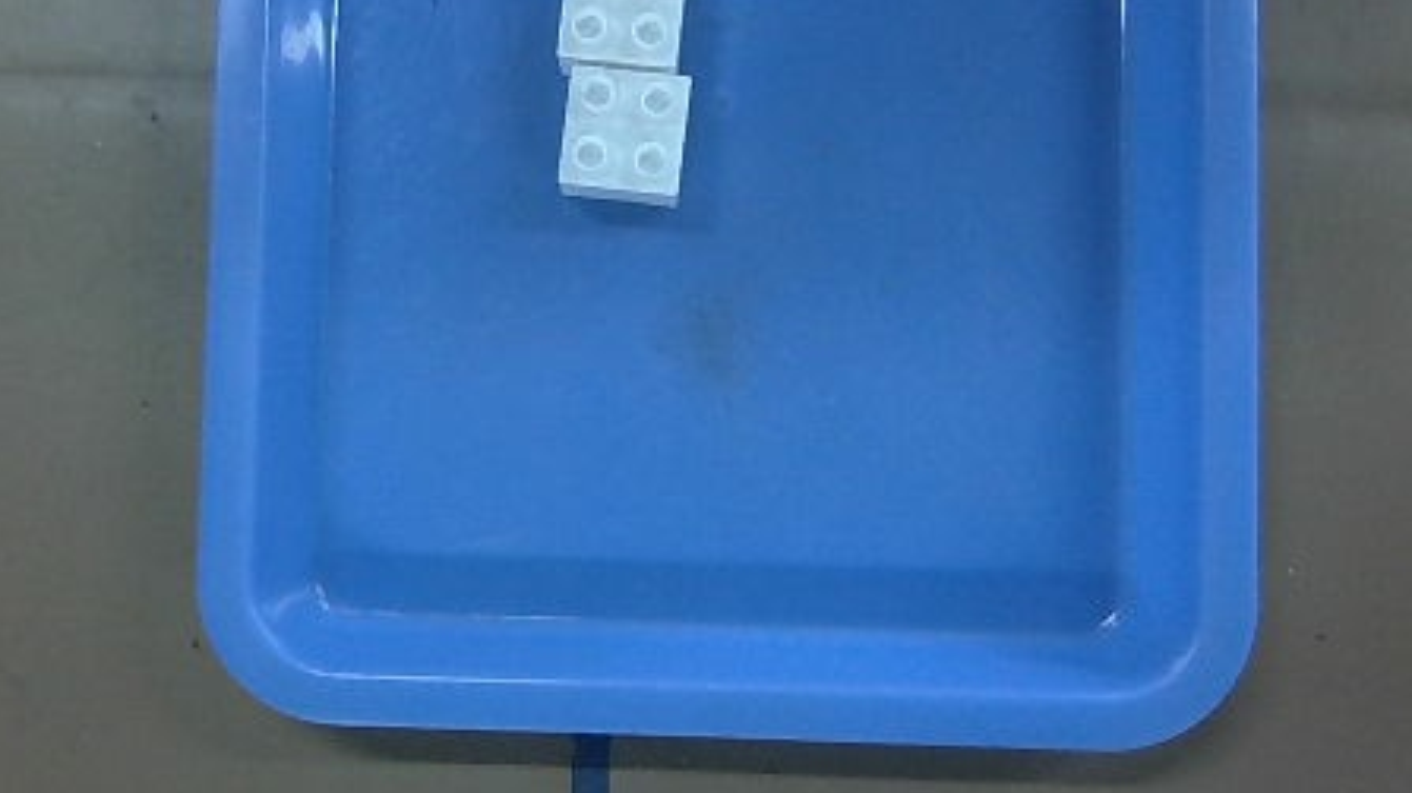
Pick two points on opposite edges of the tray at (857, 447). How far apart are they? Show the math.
Actual span ≈ 26.0 cm
Edges: (216, 180), (1255, 180)
Span in pixels = 1255 - 216 = 1039 px
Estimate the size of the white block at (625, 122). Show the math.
Actual span ≈ 3.4 cm
Edges: (617, 201), (631, 72)
Span in pixels = sqrt((631 - 617)^2 + (201 - 72)^2) = 130 px
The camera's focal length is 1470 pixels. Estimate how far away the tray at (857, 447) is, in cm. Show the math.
Depth = focal length * actual span / span in pixels = 1470 * 26.0 / 1039 = 36.8 cm
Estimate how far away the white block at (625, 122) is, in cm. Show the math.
Depth = focal length * actual span / span in pixels = 1470 * 3.4 / 130 = 38.4 cm
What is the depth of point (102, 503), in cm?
40.6
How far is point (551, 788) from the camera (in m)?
0.395
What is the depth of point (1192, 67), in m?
0.369
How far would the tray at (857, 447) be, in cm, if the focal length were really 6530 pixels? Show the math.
Depth = focal length * actual span / span in pixels = 6530 * 26.0 / 1039 = 163.4 cm
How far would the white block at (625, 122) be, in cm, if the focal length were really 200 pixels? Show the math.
Depth = focal length * actual span / span in pixels = 200 * 3.4 / 130 = 5.2 cm
